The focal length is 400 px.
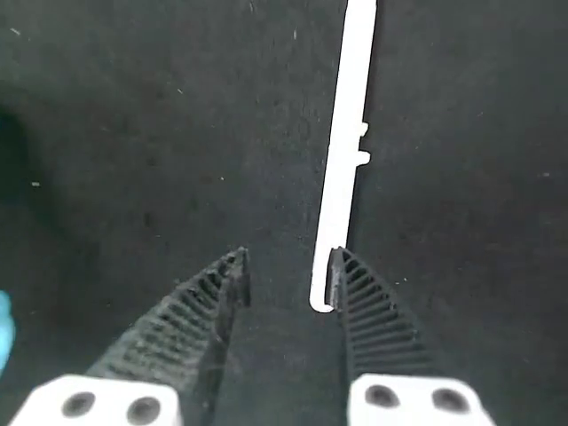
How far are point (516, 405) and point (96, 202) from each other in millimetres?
209

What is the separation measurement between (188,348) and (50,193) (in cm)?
13.4

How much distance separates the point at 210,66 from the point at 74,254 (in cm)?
10.6

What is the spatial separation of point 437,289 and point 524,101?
88mm

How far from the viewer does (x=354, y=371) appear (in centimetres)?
8.4

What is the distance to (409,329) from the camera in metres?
0.095

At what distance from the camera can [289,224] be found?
0.592 feet

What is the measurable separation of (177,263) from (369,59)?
0.124 metres

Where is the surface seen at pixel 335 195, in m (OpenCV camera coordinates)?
(0.025, -0.006, 0.178)

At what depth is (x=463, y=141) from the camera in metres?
0.174

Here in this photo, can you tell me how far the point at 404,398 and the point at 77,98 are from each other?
7.05 inches

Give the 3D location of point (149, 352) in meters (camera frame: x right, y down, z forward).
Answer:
(-0.029, 0.032, 0.089)

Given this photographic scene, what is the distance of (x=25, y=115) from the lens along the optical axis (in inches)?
7.29

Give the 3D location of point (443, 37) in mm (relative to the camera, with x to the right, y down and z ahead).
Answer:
(70, -73, 172)

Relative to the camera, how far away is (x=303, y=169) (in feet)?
0.587

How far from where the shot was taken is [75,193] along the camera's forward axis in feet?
0.609

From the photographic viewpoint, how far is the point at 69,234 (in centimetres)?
18.7

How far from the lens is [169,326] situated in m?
0.097
